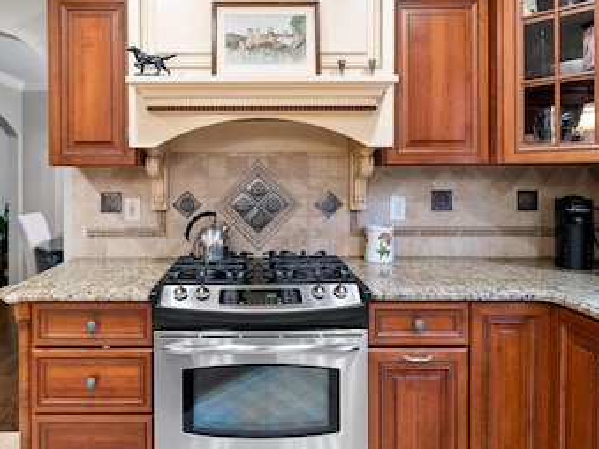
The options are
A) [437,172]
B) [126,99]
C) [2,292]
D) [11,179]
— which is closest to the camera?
[2,292]

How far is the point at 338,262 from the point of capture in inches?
96.6

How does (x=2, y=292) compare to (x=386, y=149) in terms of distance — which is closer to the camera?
(x=2, y=292)

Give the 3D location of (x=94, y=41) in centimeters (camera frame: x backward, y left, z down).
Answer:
(-227, 92, -82)

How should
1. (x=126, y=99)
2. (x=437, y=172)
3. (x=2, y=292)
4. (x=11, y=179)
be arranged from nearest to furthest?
(x=2, y=292) < (x=126, y=99) < (x=437, y=172) < (x=11, y=179)

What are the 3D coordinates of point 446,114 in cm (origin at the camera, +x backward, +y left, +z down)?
(-242, -64, -50)

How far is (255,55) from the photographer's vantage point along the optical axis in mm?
2237

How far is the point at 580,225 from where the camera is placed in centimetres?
247

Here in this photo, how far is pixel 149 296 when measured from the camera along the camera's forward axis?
1958mm

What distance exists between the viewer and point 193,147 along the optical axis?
2.63 m

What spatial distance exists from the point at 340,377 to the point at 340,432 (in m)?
0.20

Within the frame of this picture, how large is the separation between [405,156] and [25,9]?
6.75 ft

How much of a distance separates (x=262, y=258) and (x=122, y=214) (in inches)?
29.8

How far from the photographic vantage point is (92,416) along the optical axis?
6.51ft

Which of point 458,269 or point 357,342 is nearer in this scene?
point 357,342

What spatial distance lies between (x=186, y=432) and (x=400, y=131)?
1.53 metres

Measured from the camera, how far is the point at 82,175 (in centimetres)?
263

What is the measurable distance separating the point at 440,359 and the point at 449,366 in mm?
46

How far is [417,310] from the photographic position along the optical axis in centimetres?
207

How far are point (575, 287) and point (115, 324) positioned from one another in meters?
1.73

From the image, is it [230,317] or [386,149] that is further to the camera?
[386,149]

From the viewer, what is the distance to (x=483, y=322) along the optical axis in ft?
6.89

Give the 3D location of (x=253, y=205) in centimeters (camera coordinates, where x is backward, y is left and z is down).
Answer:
(-269, 24, -10)
